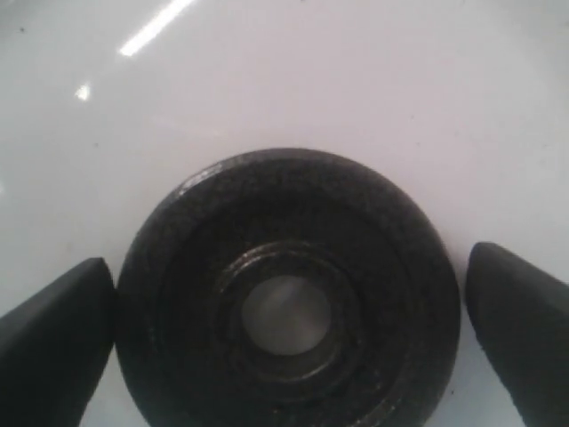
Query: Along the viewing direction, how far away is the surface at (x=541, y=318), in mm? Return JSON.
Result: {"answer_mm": 81}
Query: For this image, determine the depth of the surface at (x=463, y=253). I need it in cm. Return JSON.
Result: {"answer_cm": 13.0}
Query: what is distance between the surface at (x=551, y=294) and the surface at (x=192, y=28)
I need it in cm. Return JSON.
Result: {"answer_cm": 11.4}
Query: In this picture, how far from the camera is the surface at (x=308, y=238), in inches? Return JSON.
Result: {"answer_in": 4.1}
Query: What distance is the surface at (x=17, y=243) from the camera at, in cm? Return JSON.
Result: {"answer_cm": 12.9}
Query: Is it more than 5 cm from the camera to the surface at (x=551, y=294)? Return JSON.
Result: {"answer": true}
